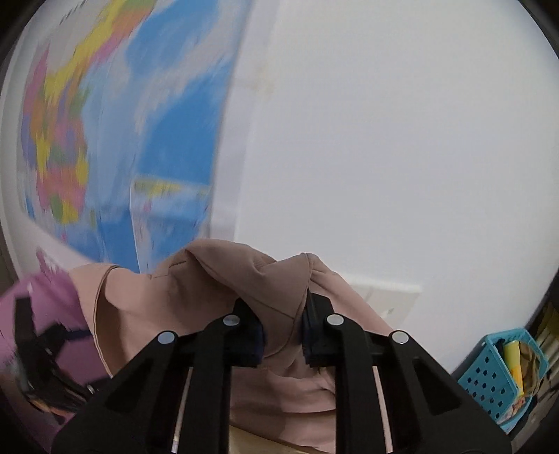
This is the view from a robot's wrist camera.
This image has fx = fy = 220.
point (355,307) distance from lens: 99mm
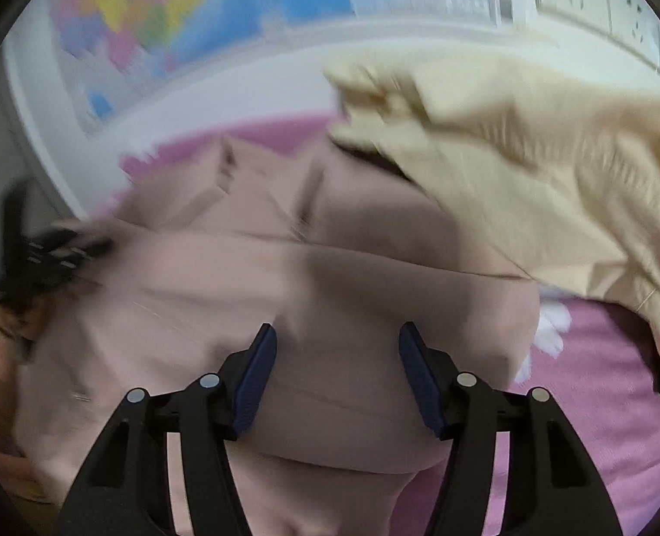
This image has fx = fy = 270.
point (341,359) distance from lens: 124mm
